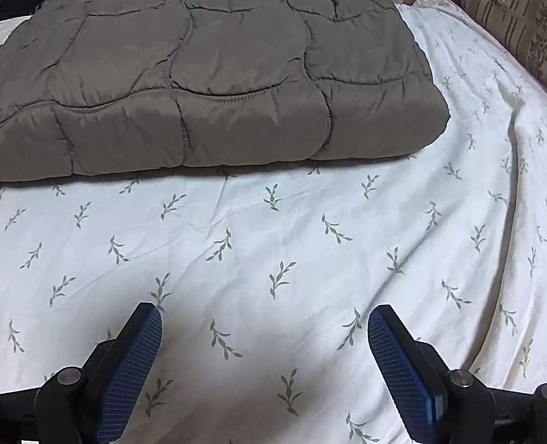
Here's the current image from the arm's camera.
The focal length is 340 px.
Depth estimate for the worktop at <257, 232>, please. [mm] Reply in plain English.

The camera can't see the worktop from here.

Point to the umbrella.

This photo doesn't show any umbrella.

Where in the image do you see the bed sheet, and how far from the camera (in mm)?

<271, 255>, 229 mm

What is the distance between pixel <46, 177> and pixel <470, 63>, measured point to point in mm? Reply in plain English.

Measured point to point, pixel <46, 177> and pixel <470, 63> are 548 mm apart.

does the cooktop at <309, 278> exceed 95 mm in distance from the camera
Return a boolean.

This photo doesn't show any cooktop.

